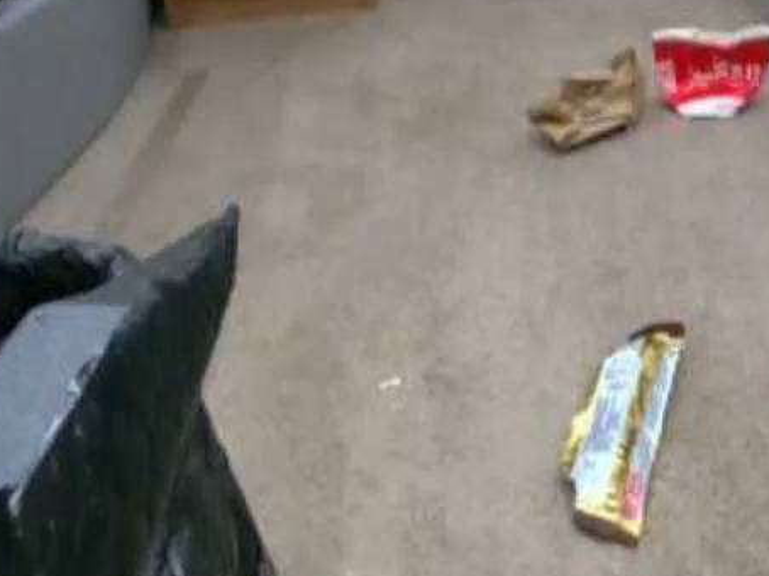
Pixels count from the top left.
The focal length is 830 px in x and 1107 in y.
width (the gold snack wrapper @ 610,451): 70mm.
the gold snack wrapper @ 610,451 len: 176mm.
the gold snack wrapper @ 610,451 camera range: 657mm.
